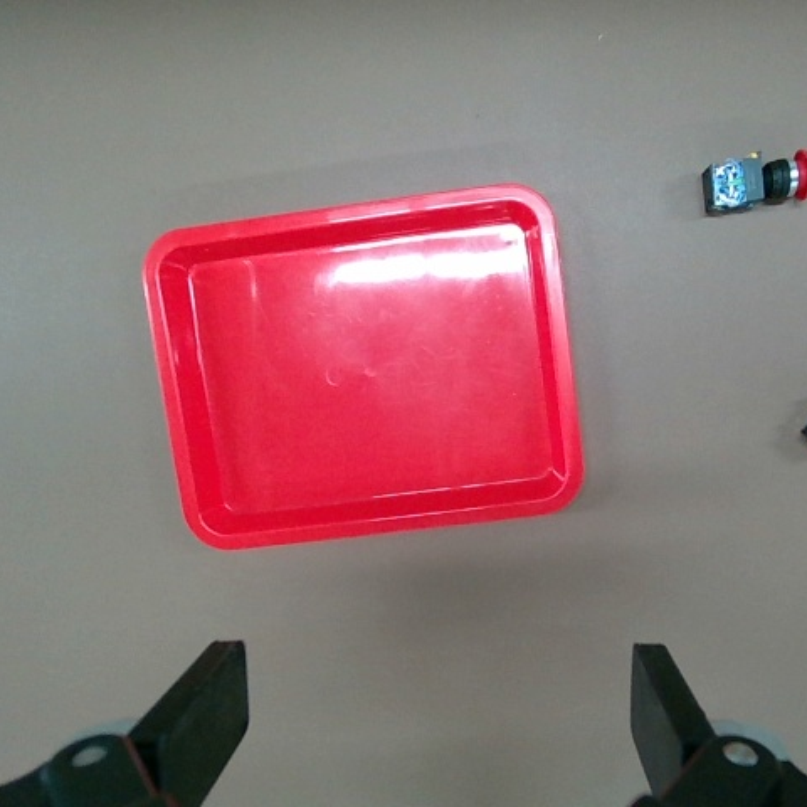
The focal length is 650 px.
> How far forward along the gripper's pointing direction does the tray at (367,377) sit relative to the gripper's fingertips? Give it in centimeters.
39.4 cm or so.
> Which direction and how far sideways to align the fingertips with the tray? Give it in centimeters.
8.8 cm left to line up with the tray.
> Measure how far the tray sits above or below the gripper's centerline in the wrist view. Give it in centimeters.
Roughly 5.6 cm up.
